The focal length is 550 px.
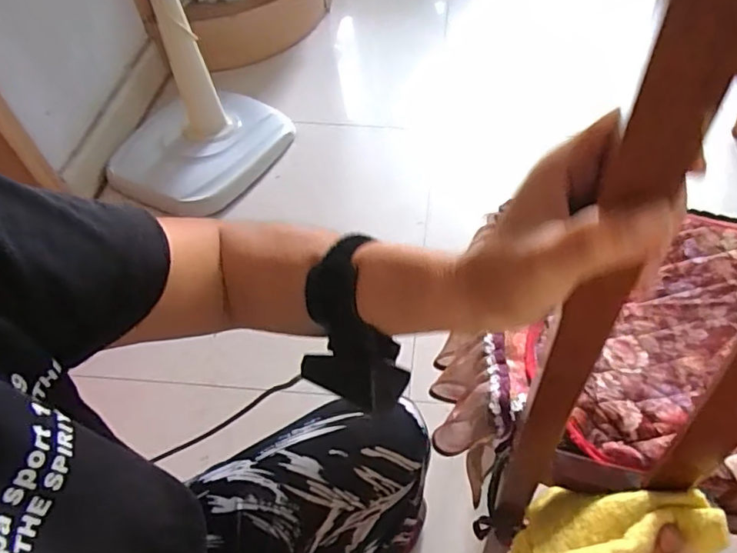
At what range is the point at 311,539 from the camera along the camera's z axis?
513 millimetres

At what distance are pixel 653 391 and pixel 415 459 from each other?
0.247m

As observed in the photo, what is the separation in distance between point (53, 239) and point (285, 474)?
33.1 cm

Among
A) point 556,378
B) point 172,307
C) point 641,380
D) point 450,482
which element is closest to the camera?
point 556,378

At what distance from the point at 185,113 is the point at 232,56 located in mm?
346

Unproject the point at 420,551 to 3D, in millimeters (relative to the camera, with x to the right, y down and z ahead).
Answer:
(82, 421, 828)

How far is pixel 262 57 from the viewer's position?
162.8cm

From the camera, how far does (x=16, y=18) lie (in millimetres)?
1261

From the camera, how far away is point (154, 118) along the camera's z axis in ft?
4.450

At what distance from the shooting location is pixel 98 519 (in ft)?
0.876

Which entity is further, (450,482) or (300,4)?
(300,4)

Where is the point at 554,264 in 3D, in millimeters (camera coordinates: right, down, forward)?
(76, -5, 219)

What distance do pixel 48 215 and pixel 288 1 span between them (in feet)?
4.920

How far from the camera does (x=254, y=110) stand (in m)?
1.457

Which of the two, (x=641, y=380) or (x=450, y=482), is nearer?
(x=641, y=380)

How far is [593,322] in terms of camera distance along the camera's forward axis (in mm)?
256

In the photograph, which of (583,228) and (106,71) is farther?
(106,71)

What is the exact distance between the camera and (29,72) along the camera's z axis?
125.3 cm

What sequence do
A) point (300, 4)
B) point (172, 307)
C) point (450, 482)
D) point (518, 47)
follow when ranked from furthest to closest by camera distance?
point (518, 47), point (300, 4), point (450, 482), point (172, 307)

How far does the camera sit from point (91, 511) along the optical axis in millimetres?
264

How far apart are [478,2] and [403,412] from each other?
1.905 metres

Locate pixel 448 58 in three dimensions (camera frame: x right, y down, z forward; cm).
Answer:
(31.8, -83.8, 213.3)

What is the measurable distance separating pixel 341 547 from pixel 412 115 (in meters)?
1.924
